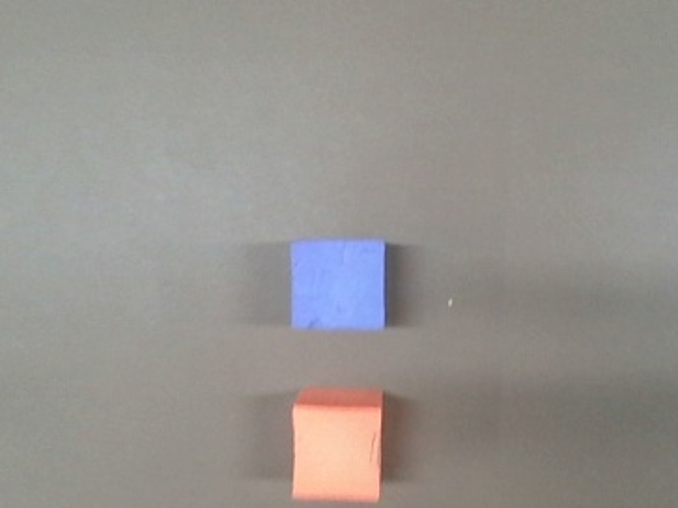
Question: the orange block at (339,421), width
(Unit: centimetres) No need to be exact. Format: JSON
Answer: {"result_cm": 6}

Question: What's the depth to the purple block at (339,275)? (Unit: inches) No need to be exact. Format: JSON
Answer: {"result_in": 19}

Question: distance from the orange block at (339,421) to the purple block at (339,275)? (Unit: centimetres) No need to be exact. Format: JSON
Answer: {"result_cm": 10}

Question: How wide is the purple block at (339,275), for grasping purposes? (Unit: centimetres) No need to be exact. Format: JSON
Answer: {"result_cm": 6}

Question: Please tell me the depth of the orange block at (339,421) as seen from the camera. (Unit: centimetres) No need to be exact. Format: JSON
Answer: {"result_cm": 49}

